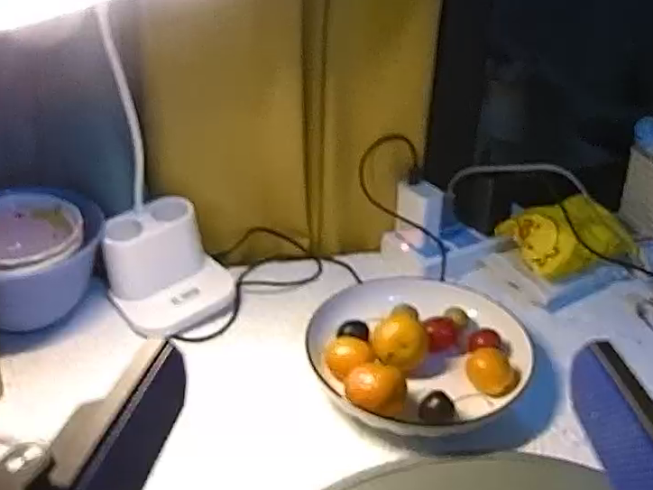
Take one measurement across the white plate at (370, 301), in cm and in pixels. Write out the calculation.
True size ≈ 17.4 cm
Edge pixels: (308, 357), (534, 357)
Size in pixels = 534 - 308 = 226 px
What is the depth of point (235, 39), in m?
0.425
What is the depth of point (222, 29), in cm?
41.9
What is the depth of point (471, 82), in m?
0.607
